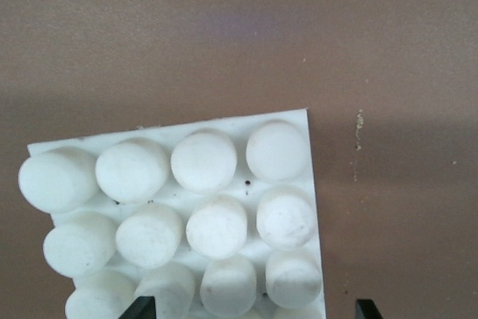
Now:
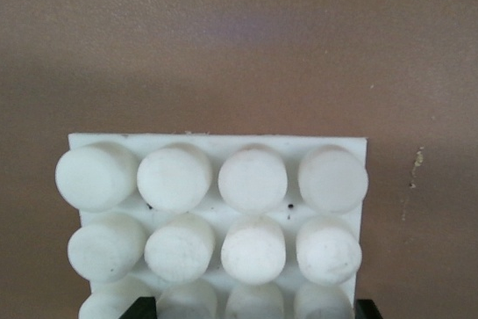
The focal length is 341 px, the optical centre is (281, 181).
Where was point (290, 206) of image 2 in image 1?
[247, 183]
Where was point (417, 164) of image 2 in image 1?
[358, 127]
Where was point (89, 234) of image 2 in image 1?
[60, 234]
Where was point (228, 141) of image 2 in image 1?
[178, 129]
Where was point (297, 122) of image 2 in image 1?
[240, 103]
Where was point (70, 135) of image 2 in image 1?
[29, 146]
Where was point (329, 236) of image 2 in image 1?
[282, 204]
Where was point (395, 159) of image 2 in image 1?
[338, 125]
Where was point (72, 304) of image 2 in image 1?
[58, 301]
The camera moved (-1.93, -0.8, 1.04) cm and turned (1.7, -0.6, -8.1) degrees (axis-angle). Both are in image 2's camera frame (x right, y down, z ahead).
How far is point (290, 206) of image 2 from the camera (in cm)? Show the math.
Same point in image 1: (247, 183)
Lens distortion: small
Without the rotation = (247, 183) rotated by (-1.7, 0.6, 8.1) degrees = (250, 189)
Shift in x = 250 − 290 = -40 px
Pixels from centre = 250 − 281 = -31 px
Depth = (focal length × move right − pixels from centre × move ahead) / shift = (341 × (-1.93) − (-31) × 1.04) / (-40) = (-658.13 − (-32.24)) / (-40) = -625.89 / (-40) = 15.6 cm
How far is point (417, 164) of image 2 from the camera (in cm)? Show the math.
Same point in image 1: (358, 127)
Lens distortion: small
Without the rotation = (358, 127) rotated by (-1.7, 0.6, 8.1) degrees = (368, 149)
Shift in x = 368 − 417 = -49 px
Pixels from centre = 368 − 281 = 87 px
Depth = (focal length × move right − pixels from centre × move ahead) / shift = (341 × (-1.93) − 87 × 1.04) / (-49) = (-658.13 − 90.48) / (-49) = -748.61 / (-49) = 15.3 cm
